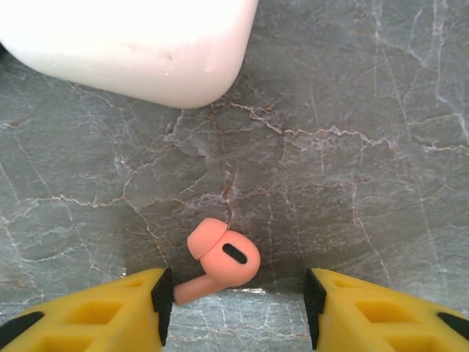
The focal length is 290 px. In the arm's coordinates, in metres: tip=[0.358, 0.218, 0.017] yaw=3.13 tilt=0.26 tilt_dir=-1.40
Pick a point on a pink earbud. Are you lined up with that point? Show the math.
Pink earbud: at (223, 258)
Spot straight below the gripper: (238, 280)
Error right in the image: about -0.003 m
Error up in the image: about 0.015 m
Image right, in the arm's axes = (cos(yaw), sin(yaw)) = (cos(3.13), sin(3.13)) = (-1.000, 0.012)
Image up, in the arm's axes = (-sin(yaw), cos(yaw)) = (-0.012, -1.000)
Move = error right * image right + error up * image up = -0.003 * (-1.000, 0.012) + 0.015 * (-0.012, -1.000) = (0.003, -0.015) m
New position = tip + move = (0.358, 0.218) + (0.003, -0.015) = (0.361, 0.203) m
Length of the move = sqrt(0.003^2 + (-0.015)^2) = 0.015 m
Lined up (within 0.02 m)? 0.015 < 0.02, so yes
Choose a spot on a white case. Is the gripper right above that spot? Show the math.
White case: at (133, 37)
Spot straight below the gripper: (238, 280)
Error right in the image: about -0.022 m
Error up in the image: about 0.070 m
Image right, in the arm's axes = (cos(yaw), sin(yaw)) = (cos(3.13), sin(3.13)) = (-1.000, 0.012)
Image up, in the arm's axes = (-sin(yaw), cos(yaw)) = (-0.012, -1.000)
Move = error right * image right + error up * image up = -0.022 * (-1.000, 0.012) + 0.070 * (-0.012, -1.000) = (0.021, -0.070) m
New position = tip + move = (0.358, 0.218) + (0.021, -0.070) = (0.379, 0.148) m
Length of the move = sqrt(0.021^2 + (-0.070)^2) = 0.073 m
Lined up (within 0.02 m)? 0.073 >= 0.02, so no
